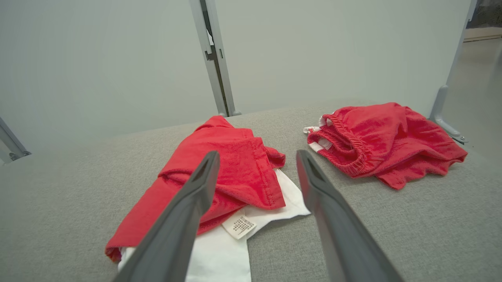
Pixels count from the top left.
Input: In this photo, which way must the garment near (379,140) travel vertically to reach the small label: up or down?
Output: Down.
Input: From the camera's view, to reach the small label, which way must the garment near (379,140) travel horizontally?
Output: Left.
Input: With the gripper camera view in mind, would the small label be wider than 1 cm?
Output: Yes.
